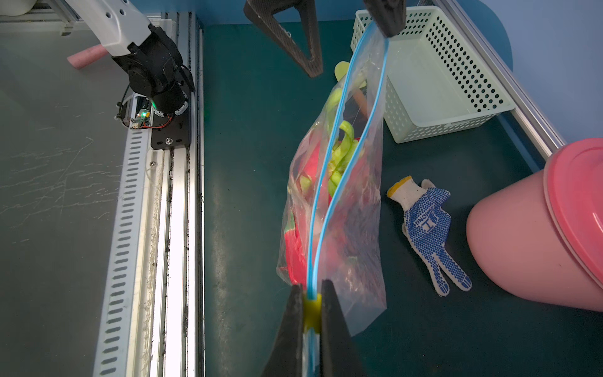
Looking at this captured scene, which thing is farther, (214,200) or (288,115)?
(288,115)

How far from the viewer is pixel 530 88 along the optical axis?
0.490 metres

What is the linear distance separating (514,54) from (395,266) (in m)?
0.564

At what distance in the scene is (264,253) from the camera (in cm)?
37.0

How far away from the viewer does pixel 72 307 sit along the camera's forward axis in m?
0.313

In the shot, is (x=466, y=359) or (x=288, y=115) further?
(x=288, y=115)

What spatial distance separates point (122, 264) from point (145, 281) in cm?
5.0

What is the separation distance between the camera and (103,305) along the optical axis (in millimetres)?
317

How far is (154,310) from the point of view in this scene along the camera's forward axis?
1.045 ft

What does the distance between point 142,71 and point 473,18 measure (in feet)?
2.686

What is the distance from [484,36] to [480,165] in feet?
1.135

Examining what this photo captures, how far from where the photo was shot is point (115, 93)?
470mm

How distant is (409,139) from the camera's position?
0.472 m

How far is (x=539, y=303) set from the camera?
14.79 inches

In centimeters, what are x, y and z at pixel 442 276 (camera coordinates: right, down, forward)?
(24.9, 15.7, 37.0)

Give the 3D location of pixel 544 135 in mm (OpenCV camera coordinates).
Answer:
(513, -88, 443)

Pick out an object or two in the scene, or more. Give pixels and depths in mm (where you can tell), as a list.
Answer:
- yellow slider [312,310]: 79 mm
- blue zip strip [335,199]

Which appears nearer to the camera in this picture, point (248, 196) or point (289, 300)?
point (289, 300)
